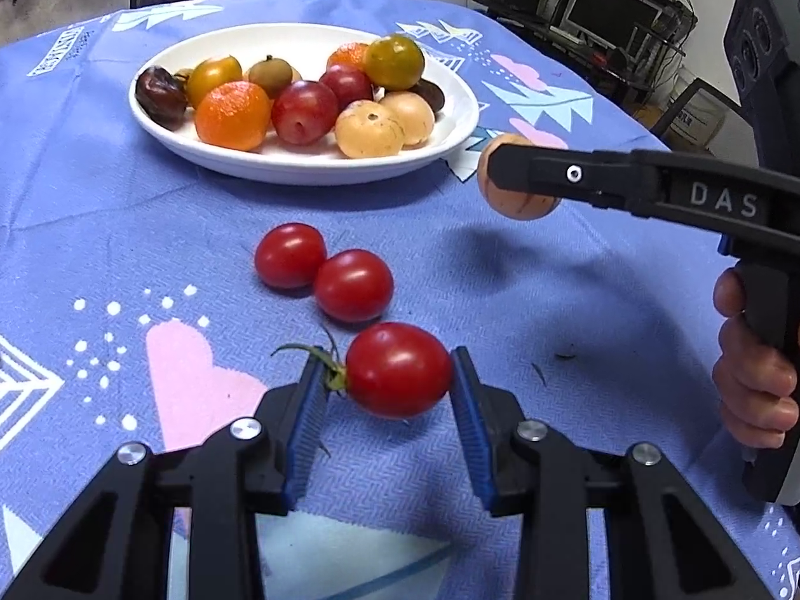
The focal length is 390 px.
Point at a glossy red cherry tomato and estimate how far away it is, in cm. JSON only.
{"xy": [396, 364], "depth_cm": 10.5}
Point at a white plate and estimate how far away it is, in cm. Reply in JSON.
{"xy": [304, 46], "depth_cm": 33.3}
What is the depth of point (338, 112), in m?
0.222
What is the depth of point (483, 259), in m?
0.208
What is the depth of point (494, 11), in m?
1.345
